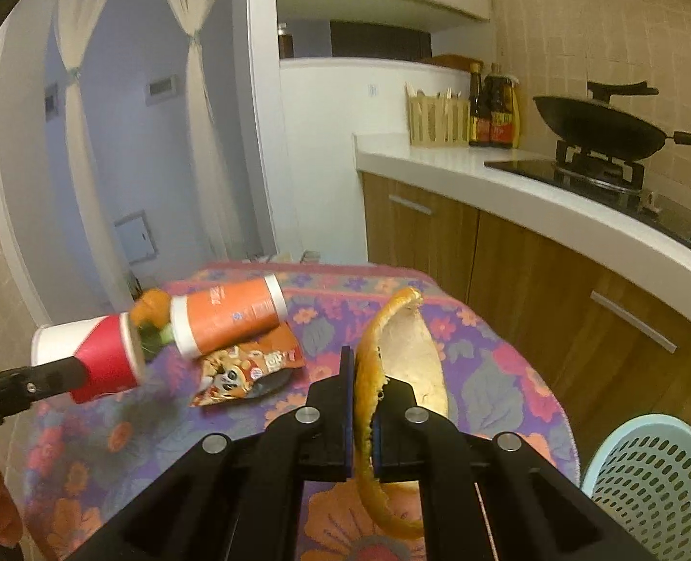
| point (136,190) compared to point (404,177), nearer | Point (404,177) |
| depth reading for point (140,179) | 160 centimetres |
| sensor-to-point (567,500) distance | 4 centimetres |
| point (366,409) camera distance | 8 centimetres |
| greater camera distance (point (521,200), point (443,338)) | Point (521,200) |
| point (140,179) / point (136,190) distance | 8 centimetres |
